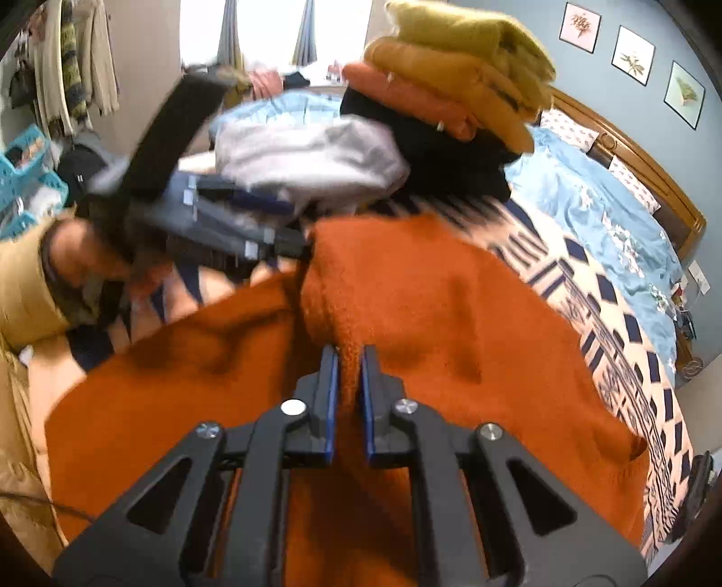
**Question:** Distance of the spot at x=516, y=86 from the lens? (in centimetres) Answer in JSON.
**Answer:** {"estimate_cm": 22.6}

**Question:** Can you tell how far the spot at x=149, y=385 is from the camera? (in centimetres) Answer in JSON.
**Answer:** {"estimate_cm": 14.2}

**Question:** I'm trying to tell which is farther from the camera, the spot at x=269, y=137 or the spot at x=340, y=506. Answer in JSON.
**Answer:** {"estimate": "spot at x=269, y=137"}

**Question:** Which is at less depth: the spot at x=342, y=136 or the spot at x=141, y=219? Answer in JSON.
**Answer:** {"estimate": "spot at x=141, y=219"}

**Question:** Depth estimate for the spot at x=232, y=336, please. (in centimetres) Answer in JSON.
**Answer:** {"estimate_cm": 17.8}

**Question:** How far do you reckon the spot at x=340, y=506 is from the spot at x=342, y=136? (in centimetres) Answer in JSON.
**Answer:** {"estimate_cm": 34.3}

